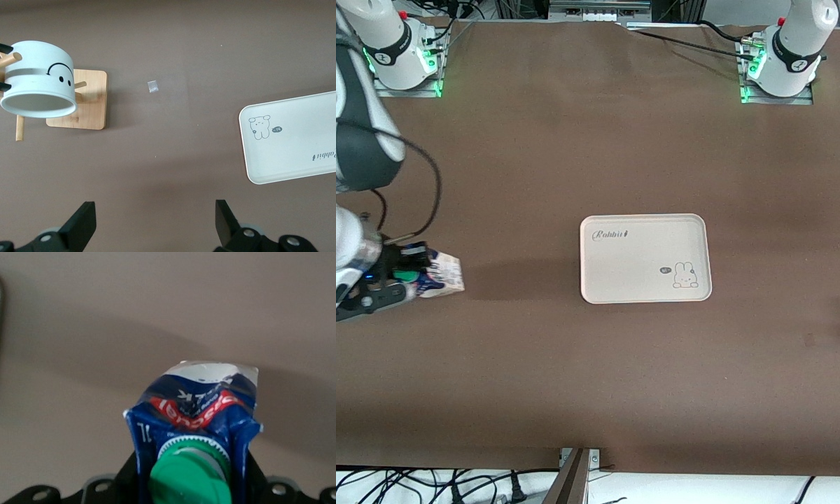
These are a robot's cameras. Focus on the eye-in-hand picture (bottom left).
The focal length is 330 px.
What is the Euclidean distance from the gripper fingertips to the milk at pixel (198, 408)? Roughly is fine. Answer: about 4 cm
